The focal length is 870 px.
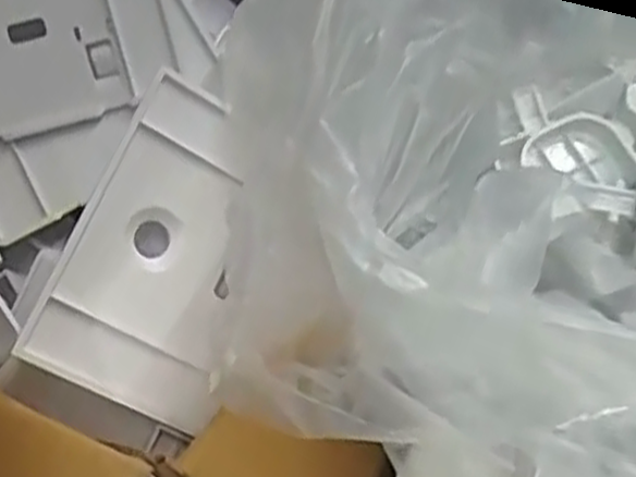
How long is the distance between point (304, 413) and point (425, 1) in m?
0.224

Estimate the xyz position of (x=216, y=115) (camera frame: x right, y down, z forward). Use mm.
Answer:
(-53, -63, 447)

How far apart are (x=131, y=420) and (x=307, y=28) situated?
0.709 feet

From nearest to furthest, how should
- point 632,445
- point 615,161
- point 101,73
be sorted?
1. point 632,445
2. point 615,161
3. point 101,73

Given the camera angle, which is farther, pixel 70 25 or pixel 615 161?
pixel 70 25

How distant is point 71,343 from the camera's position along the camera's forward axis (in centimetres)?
40.9

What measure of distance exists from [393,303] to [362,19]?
129 mm

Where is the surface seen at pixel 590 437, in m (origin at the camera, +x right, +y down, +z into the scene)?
(0.084, 0.062, 0.273)

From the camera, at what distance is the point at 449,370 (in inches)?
12.19

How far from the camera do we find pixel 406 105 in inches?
13.76

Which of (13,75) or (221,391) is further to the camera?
(13,75)

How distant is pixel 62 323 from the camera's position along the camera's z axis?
40.9 cm

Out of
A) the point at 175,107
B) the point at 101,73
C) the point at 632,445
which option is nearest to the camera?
the point at 632,445

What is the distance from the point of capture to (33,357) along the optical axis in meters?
0.396

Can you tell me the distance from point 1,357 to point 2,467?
0.064 m

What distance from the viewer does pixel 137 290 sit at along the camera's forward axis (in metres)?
0.428

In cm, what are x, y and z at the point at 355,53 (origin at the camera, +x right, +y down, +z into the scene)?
(1.5, -7.4, 34.8)

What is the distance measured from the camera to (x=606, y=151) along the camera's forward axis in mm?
381

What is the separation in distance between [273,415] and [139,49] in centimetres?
25.6

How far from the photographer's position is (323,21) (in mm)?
375

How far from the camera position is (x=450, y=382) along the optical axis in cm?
31.1

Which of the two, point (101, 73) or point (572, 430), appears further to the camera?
point (101, 73)

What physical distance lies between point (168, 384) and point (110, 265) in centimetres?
6.6
